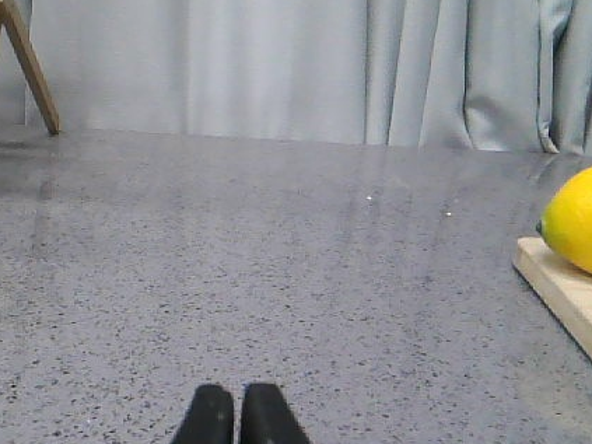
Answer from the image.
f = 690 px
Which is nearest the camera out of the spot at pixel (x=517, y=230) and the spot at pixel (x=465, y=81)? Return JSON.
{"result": "spot at pixel (x=517, y=230)"}
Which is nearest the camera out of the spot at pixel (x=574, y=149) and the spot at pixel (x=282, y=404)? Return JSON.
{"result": "spot at pixel (x=282, y=404)"}
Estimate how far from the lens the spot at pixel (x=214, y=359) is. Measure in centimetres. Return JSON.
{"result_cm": 31.8}
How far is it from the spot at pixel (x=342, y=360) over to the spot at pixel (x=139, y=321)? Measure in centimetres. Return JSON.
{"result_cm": 10.5}
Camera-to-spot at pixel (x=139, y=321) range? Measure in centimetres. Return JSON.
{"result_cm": 34.7}
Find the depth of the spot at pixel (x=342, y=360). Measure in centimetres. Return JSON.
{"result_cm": 32.6}
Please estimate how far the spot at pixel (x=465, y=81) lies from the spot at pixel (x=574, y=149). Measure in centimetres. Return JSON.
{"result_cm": 13.9}
